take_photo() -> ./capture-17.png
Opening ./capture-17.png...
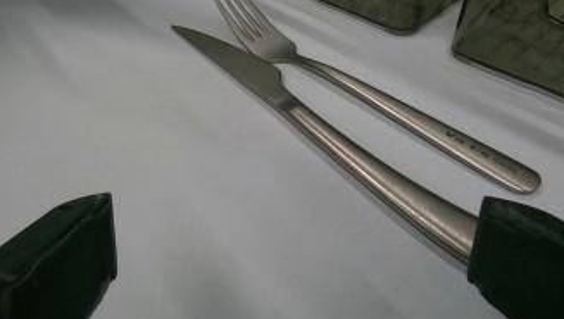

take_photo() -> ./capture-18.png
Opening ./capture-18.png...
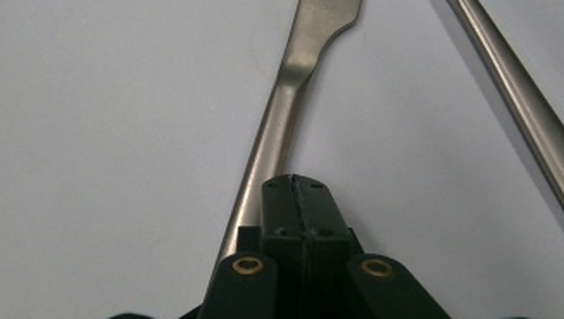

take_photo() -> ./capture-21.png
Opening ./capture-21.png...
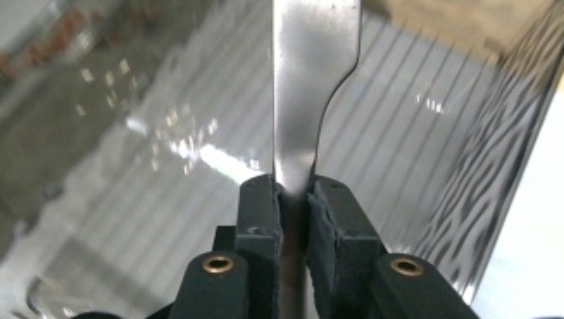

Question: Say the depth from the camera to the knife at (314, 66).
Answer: Approximately 0.093 metres.

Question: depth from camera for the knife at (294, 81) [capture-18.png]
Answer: It's about 0.123 metres away.

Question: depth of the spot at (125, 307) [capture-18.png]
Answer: It's roughly 0.105 metres from the lens.

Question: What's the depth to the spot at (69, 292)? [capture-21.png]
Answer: Looks like 0.170 metres.

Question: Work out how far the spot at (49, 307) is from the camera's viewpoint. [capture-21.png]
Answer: The spot at (49, 307) sits about 0.167 metres away.

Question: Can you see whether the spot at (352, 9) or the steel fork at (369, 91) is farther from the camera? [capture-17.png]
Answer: That's the spot at (352, 9).

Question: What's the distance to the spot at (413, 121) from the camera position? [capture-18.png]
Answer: Roughly 0.119 metres.

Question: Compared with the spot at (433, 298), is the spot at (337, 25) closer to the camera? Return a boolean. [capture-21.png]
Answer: False

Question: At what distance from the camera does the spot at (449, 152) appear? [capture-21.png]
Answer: Somewhere near 0.203 metres.

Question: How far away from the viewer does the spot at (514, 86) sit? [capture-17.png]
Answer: 0.182 metres from the camera.

